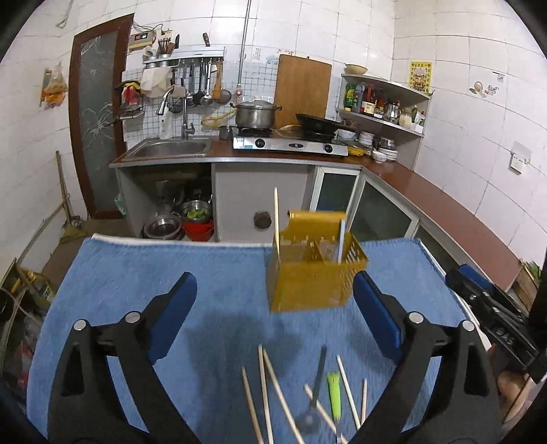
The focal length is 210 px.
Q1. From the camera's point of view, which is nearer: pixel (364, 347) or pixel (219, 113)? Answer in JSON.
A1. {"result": "pixel (364, 347)"}

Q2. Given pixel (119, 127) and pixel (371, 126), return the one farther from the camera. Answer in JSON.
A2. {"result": "pixel (371, 126)"}

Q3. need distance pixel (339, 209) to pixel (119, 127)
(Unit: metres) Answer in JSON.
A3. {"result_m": 1.81}

